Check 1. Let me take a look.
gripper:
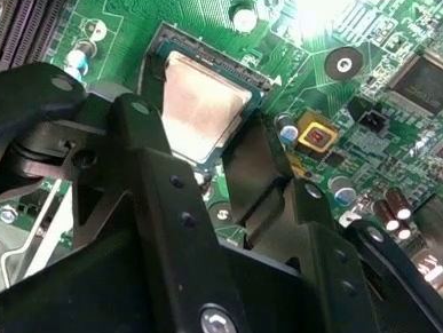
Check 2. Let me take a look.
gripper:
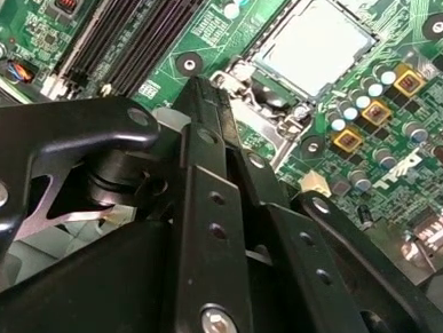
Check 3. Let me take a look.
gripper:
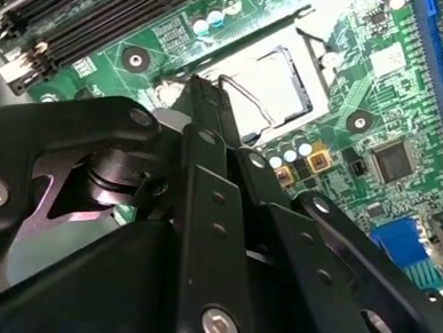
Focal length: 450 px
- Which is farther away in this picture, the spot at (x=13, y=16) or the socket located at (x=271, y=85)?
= socket located at (x=271, y=85)
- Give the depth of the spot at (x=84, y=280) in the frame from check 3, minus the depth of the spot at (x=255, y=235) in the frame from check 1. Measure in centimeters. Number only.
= -5.9
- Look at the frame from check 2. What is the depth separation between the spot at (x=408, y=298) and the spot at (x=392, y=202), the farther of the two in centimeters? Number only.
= 15.3
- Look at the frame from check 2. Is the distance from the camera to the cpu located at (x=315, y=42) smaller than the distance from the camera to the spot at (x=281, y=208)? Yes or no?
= no
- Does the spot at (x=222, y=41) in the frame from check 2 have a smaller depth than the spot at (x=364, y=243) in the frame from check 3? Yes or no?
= no
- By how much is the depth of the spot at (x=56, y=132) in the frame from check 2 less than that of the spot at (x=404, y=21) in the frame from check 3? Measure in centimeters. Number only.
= 10.2
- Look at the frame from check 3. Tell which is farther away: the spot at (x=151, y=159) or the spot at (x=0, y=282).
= spot at (x=151, y=159)
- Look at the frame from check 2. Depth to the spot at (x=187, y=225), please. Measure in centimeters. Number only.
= 8.1
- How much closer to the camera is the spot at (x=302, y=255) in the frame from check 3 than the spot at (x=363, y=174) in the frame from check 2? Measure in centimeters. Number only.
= 14.8
